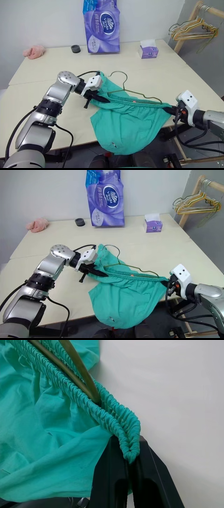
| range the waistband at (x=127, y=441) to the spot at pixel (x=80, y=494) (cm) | 5.5 |
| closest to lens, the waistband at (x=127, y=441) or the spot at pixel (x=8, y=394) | waistband at (x=127, y=441) |
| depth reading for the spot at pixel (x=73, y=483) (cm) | 9.8 |
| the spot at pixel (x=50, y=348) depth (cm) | 9.8 |
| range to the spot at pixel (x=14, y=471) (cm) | 12.5 |
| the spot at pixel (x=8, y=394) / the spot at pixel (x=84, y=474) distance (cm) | 12.4 |
